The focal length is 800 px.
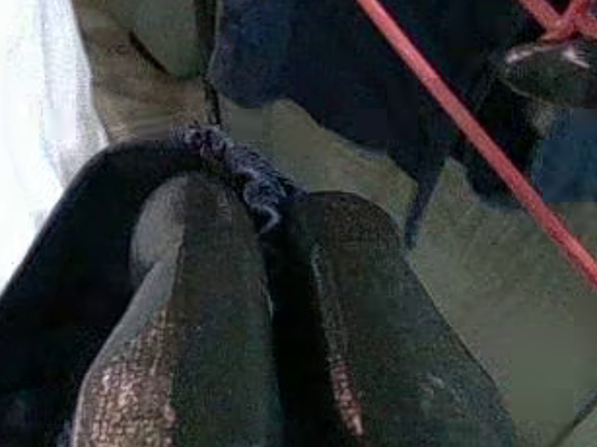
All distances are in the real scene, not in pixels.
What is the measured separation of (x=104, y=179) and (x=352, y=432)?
66 millimetres

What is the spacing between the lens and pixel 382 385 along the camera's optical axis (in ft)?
0.20

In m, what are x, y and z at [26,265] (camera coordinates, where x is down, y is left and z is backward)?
(0.007, 0.047, -0.133)

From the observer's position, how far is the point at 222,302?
69mm

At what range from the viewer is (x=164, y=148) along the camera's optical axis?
105 mm

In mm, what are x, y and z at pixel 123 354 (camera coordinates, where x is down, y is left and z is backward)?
(11, 14, -65)

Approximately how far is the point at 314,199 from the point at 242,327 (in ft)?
0.08

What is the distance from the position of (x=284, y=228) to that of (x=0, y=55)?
0.31 metres

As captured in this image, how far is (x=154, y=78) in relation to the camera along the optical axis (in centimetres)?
101.4

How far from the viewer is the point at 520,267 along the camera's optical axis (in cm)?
66.4

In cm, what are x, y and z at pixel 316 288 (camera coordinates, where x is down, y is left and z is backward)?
(0.6, -0.1, -7.2)

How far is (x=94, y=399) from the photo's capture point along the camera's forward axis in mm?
63

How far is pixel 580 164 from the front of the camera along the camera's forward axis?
414 mm

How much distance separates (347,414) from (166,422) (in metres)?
0.01

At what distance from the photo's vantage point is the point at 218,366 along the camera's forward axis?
63mm

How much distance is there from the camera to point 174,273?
0.07m
